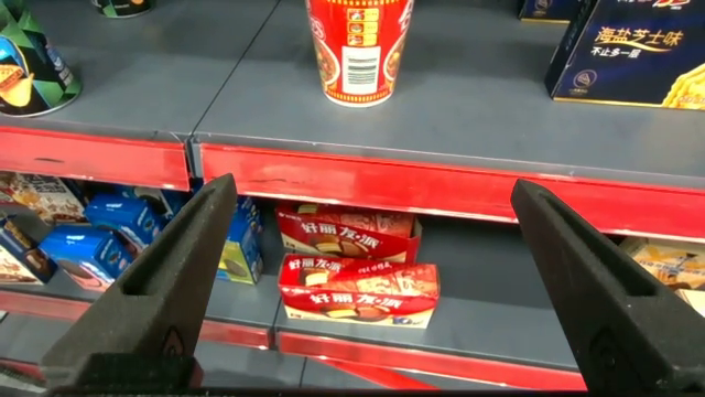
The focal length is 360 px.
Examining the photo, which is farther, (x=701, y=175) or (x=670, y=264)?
(x=670, y=264)

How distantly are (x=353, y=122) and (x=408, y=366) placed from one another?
0.477m

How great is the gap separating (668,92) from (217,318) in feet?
2.163

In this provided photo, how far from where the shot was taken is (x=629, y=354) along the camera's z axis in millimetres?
71

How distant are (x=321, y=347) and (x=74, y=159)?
0.458 metres

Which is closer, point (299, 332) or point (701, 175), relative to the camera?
point (701, 175)

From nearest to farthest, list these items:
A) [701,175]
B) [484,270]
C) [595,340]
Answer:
[595,340] → [701,175] → [484,270]

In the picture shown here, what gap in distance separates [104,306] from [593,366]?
0.349 feet

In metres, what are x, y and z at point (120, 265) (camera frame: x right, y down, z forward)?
(-0.386, 0.113, 0.600)

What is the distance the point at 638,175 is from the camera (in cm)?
26.1

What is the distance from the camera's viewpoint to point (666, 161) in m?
0.268

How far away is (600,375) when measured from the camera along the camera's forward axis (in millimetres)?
79

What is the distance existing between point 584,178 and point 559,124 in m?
0.060

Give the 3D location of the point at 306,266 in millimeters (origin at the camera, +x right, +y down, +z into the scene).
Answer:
(-68, 105, 551)

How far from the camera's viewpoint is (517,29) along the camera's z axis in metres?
0.423

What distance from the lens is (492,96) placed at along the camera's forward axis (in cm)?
32.8

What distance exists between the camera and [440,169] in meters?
0.269

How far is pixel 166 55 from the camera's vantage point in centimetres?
37.8

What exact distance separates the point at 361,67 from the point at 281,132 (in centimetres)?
8.2

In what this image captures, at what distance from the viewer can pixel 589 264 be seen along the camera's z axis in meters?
0.084

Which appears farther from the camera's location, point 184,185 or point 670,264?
point 670,264

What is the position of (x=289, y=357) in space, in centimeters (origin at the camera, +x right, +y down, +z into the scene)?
(-11.9, 30.7, 68.8)

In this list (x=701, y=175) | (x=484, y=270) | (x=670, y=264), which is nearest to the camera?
(x=701, y=175)
